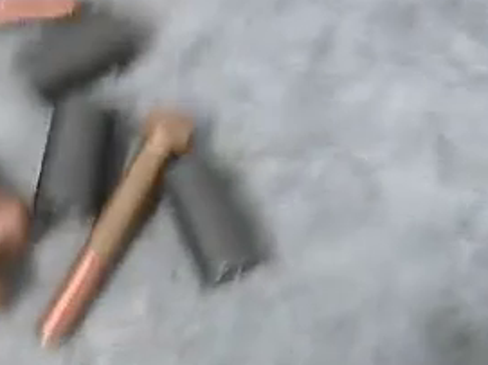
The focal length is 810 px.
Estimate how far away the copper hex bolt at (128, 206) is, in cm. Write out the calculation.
True size ≈ 7.3 cm
Edges: (59, 342), (177, 114)
Apparent size = √((177 − 59)² + (342 − 114)²) = 257 px
Distance = focal length × true size ÷ apparent size = 810 × 7.3 ÷ 257 = 23.0 cm
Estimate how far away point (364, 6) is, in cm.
26.1
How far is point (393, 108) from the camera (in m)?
0.251
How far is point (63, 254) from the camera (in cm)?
23.3
